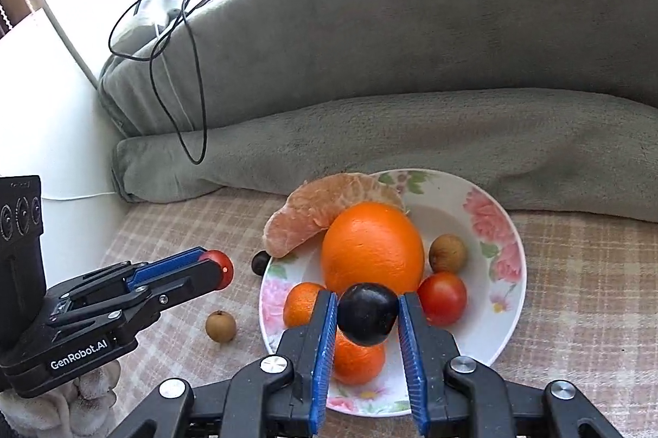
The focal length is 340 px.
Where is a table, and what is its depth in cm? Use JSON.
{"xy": [633, 307], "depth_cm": 16.0}
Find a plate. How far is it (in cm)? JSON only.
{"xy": [515, 264], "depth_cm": 18.2}
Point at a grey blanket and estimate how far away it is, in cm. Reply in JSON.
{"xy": [470, 135], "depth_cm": 23.4}
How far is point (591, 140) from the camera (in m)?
0.186
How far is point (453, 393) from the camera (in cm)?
7.0
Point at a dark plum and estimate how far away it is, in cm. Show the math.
Location: (368, 312)
Edge pixels: (351, 341), (380, 284)
Size in pixels = √((380 − 351)² + (341 − 284)²) = 64 px
Real size ≈ 2.4 cm
Distance = focal length × real size ÷ size in pixels = 340 × 2.4 ÷ 64 = 12.8 cm
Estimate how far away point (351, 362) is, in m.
0.161
